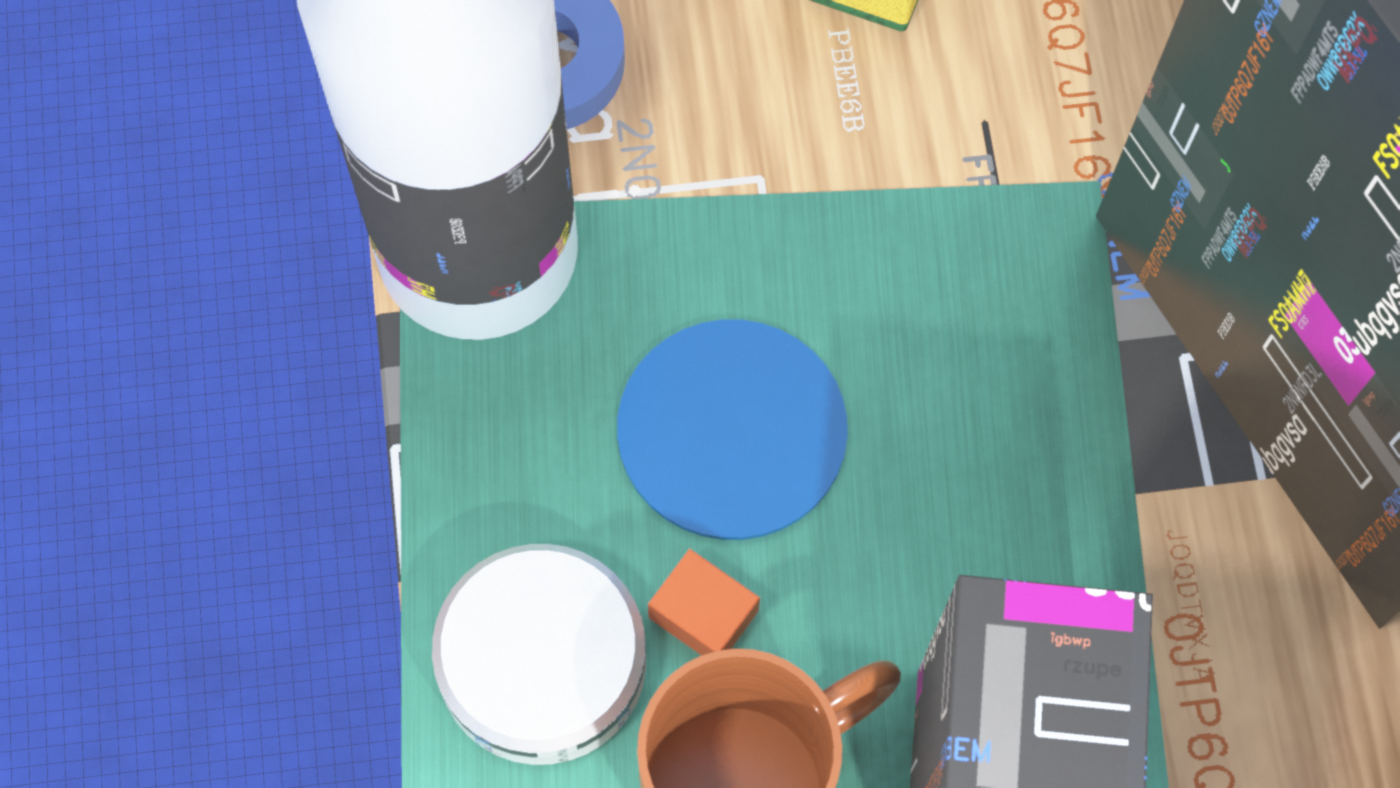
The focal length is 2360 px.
the block seen at (703, 605) depth estimate	37.5 in
the mug seen at (753, 722) z distance from camera	37.7 in
the coaster seen at (732, 429) vs the spot at (128, 14) farther	The spot at (128, 14)
range the can seen at (539, 653) to the coaster seen at (732, 429)	5.3 in
measured distance the spot at (241, 183) to the block seen at (703, 605)	44.5 in
